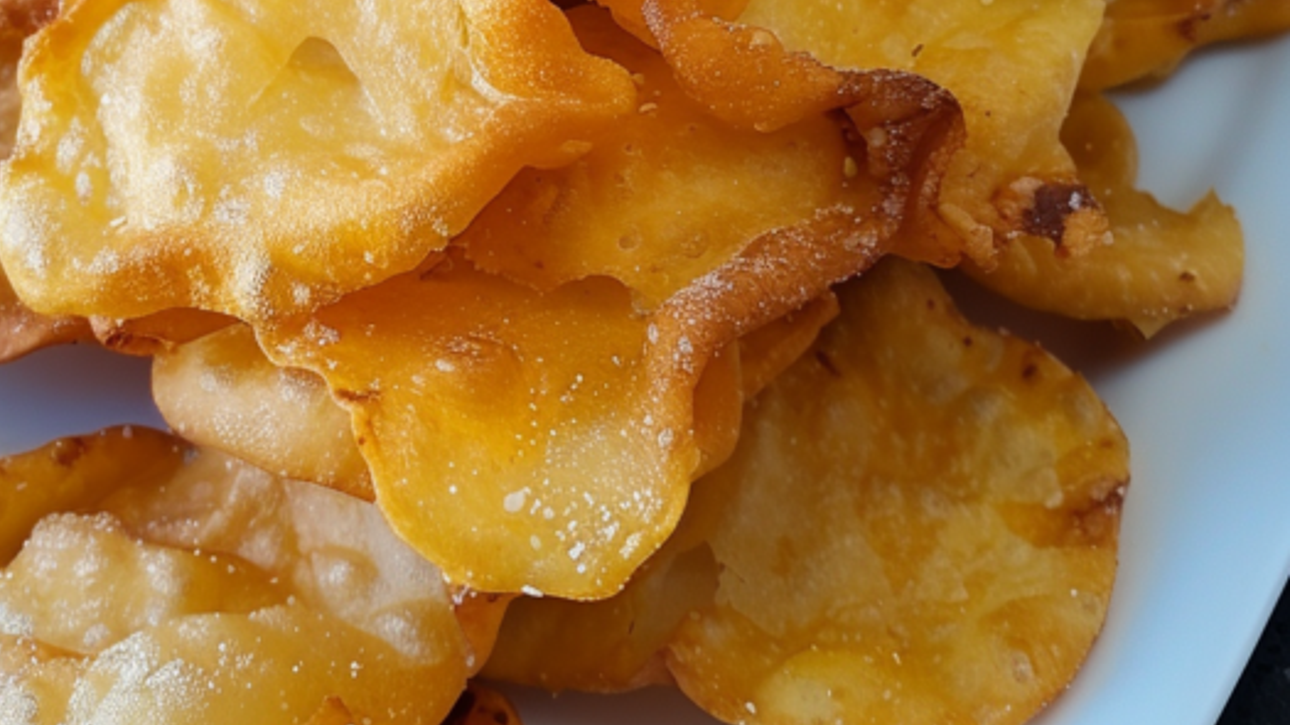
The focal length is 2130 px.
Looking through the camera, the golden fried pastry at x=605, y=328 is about 27 centimetres away.
